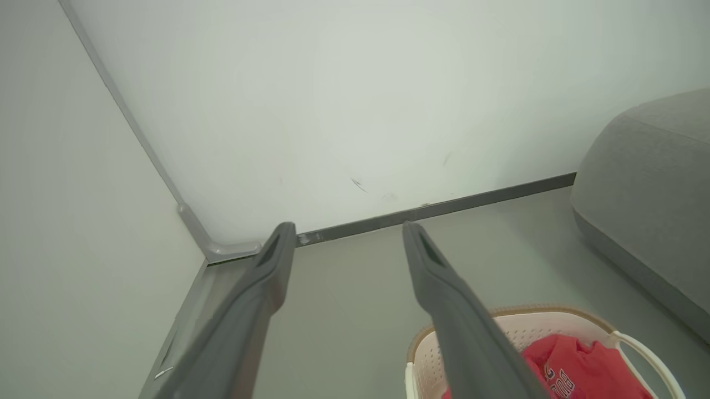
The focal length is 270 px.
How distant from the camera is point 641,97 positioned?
748 millimetres

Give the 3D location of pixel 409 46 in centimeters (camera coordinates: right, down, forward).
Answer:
(12.6, -34.2, 62.6)

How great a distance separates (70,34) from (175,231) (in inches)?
18.54

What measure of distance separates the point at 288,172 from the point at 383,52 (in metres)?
0.39

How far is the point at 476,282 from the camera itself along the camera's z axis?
64.3 centimetres

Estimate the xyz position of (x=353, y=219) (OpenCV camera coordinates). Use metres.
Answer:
(-0.005, 0.086, 0.867)

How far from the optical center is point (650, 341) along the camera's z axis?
460 mm

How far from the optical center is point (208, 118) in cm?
66.0

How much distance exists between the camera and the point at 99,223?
489 mm

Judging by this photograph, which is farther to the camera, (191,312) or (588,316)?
(191,312)

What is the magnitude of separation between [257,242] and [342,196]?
28.7cm

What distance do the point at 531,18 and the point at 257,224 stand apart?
904mm

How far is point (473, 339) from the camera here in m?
0.06

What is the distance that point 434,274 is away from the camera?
78 millimetres

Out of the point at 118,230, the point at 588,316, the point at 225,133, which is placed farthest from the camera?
the point at 225,133

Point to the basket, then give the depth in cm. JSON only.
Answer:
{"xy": [518, 327], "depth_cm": 41.9}

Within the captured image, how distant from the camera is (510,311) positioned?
0.41m
